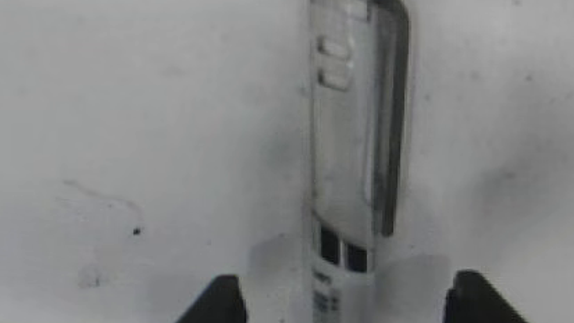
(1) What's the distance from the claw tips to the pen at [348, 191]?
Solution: Roughly 2.1 centimeters
